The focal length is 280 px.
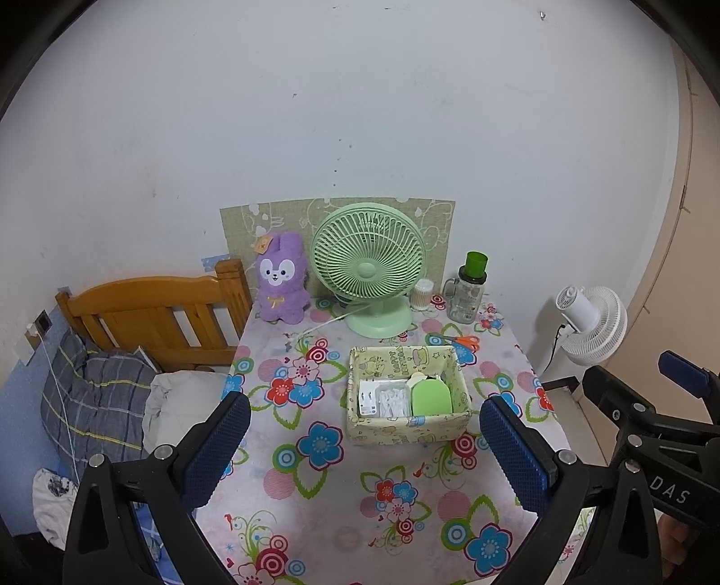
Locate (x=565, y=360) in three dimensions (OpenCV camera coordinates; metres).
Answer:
(1.076, 0.244, 1.168)

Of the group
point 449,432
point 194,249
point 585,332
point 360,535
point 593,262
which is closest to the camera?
point 360,535

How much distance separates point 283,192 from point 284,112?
197mm

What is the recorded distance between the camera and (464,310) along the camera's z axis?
26.52 inches

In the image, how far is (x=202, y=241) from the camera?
2.112ft

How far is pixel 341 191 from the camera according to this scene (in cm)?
60.7

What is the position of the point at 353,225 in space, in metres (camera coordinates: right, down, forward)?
(-0.017, -0.151, 0.453)

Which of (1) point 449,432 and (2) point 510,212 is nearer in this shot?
(1) point 449,432

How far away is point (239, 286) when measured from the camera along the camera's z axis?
696 millimetres

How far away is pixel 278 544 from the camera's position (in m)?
0.303

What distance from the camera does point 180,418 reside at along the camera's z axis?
0.517 meters

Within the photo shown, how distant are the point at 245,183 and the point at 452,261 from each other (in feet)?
1.928

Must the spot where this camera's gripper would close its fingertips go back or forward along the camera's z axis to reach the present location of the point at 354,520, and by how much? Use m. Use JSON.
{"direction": "forward", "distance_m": 0.213}

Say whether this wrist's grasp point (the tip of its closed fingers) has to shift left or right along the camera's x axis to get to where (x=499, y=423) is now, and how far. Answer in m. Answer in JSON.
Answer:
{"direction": "right", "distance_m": 0.053}

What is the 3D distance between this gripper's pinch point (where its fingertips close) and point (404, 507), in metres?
0.363

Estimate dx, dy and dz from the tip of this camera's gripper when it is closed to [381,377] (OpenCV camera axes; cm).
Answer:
(3.7, 9.1, 41.4)

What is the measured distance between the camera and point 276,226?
648mm

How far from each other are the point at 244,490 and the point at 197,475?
1.377 feet

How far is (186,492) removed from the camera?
57mm

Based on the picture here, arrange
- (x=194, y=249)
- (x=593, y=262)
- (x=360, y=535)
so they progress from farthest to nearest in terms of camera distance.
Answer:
(x=593, y=262)
(x=194, y=249)
(x=360, y=535)

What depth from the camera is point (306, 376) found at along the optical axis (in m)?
0.570

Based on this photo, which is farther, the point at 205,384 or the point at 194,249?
the point at 194,249

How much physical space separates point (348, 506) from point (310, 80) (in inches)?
31.96

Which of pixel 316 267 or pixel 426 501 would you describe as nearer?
pixel 426 501

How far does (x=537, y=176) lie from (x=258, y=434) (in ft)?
3.012

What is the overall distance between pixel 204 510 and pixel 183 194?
707 millimetres

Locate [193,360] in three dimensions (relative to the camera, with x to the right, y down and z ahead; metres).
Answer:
(-0.624, 0.167, 0.869)
